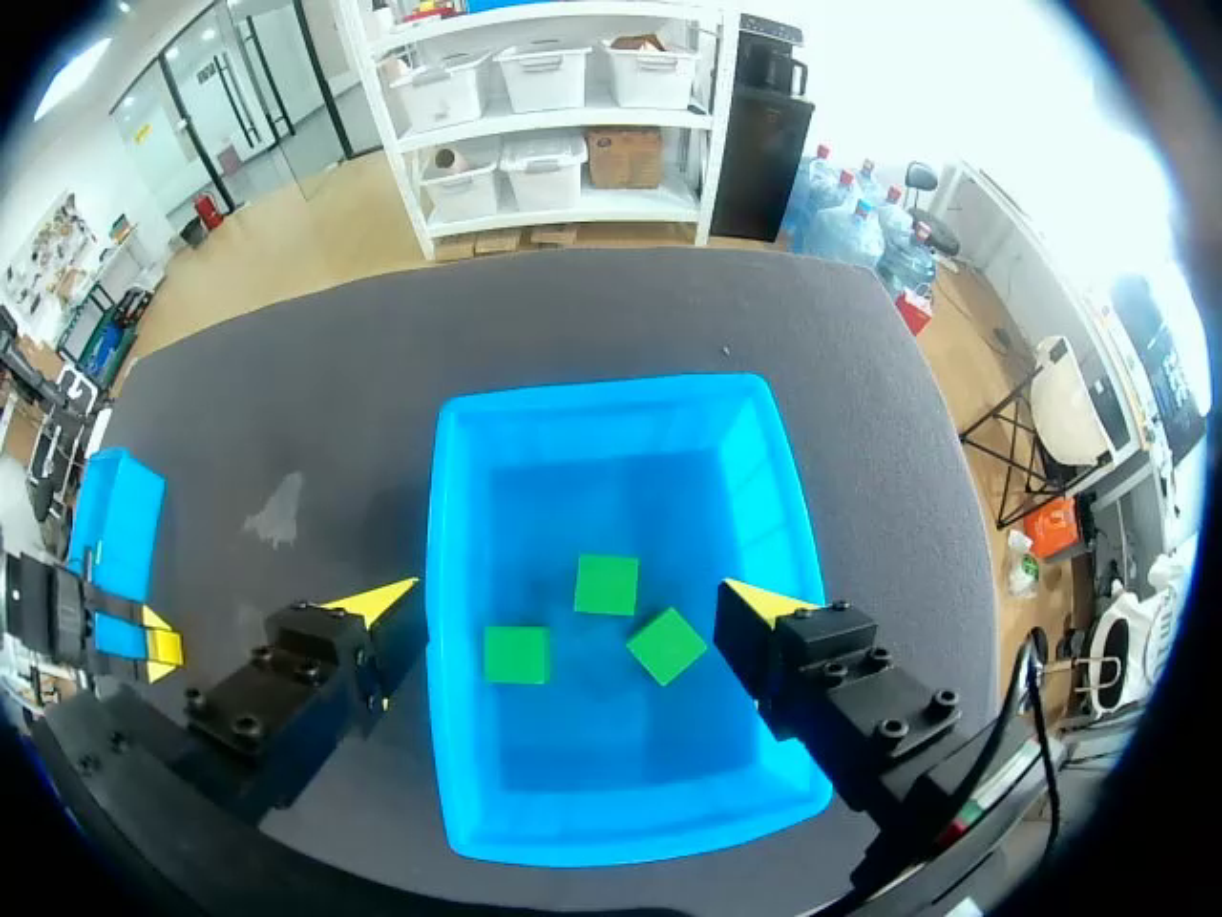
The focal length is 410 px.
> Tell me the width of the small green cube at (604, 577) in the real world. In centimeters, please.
Best guess: 2.9 centimeters.
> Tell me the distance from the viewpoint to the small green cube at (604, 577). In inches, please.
That's 7.5 inches.
